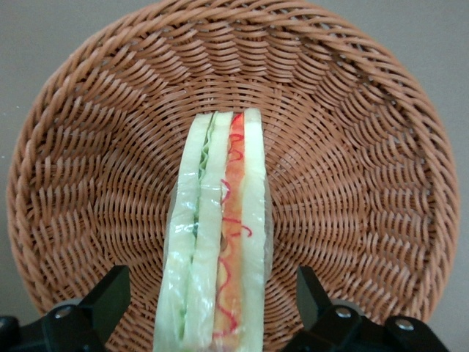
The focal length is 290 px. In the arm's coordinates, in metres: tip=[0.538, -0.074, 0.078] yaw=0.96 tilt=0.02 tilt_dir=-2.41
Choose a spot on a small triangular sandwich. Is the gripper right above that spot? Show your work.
Small triangular sandwich: at (216, 243)
Where the gripper would land: (215, 270)
Error right in the picture ≈ 0.003 m
Error up in the picture ≈ 0.025 m
Picture right, in the arm's axes = (cos(yaw), sin(yaw)) = (cos(0.96), sin(0.96)) = (0.574, 0.819)
Picture up, in the arm's axes = (-sin(yaw), cos(yaw)) = (-0.819, 0.574)
Move = error right × picture right + error up × picture up = 0.003 × (0.574, 0.819) + 0.025 × (-0.819, 0.574) = (-0.019, 0.017) m
Target = tip + move = (0.538, -0.074) + (-0.019, 0.017) = (0.519, -0.057) m
Distance to move = √((-0.019)² + 0.017²) = 0.025 m
Lined up (within 0.02 m)? 0.025 ≥ 0.02, so no
